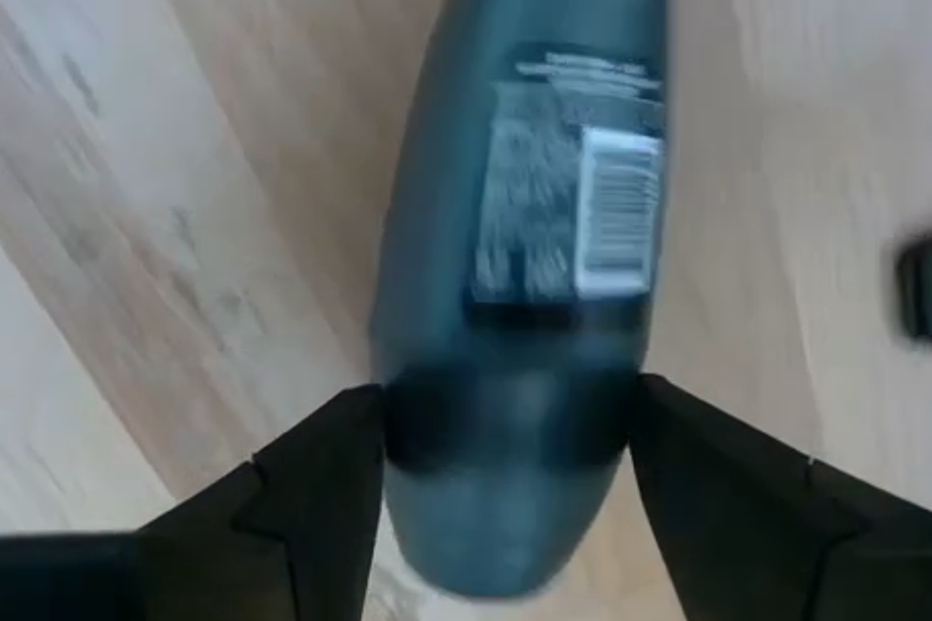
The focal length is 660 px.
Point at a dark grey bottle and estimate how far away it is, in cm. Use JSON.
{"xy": [526, 214], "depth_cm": 8.7}
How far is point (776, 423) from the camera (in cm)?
15.3
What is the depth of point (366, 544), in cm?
9.0
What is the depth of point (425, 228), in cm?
9.3
